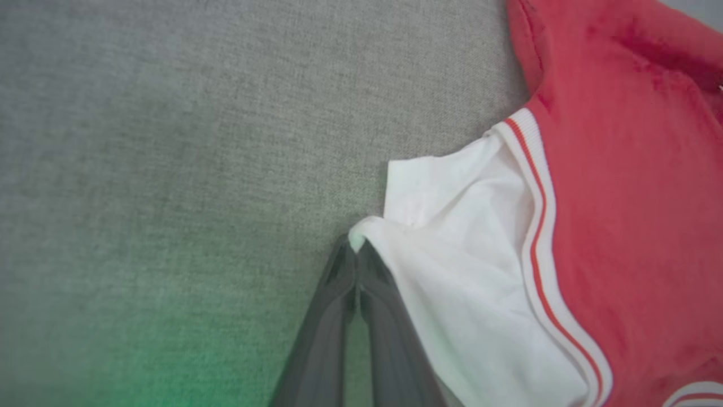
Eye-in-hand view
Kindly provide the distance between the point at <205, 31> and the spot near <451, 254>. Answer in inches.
~4.5 in.
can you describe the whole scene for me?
a dark gripper reaches in from the bottom over a plain grey fabric-like surface, with its tips at a fold of white cloth. red cloth fills much of the right side, along with a white ribbed band that has a red stripe. there's a green tint towards the bottom left.
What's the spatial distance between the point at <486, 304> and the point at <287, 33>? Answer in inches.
~4.8 in.
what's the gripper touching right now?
some white fabric
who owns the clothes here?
can't tell from the photo
